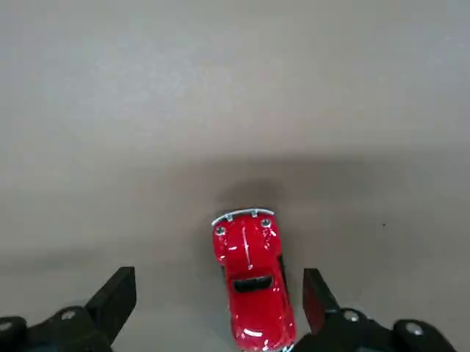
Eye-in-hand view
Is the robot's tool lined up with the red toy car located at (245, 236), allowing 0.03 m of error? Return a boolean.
True
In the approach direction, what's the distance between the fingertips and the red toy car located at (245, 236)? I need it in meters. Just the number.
0.031
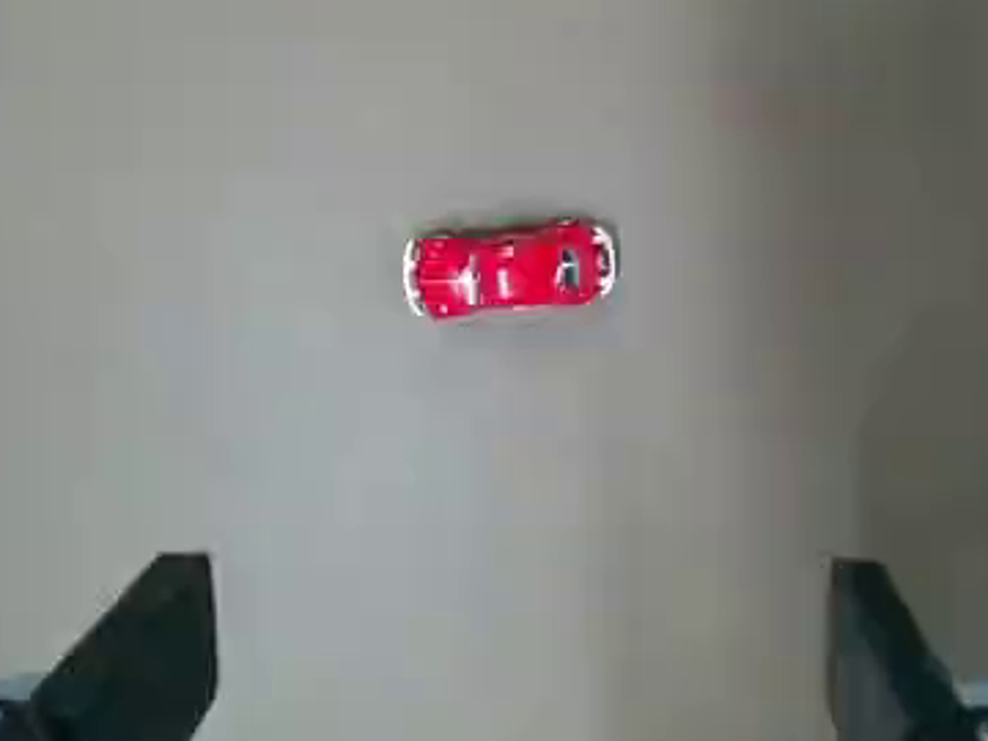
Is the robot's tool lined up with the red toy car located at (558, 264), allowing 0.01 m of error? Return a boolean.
False
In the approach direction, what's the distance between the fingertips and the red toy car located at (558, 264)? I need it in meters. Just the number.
0.424
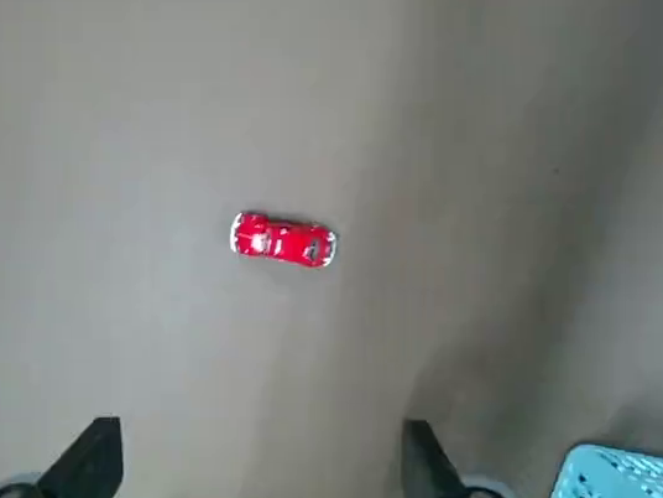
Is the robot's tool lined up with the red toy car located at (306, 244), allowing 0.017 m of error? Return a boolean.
False
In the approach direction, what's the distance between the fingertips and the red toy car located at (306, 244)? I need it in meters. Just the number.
0.375
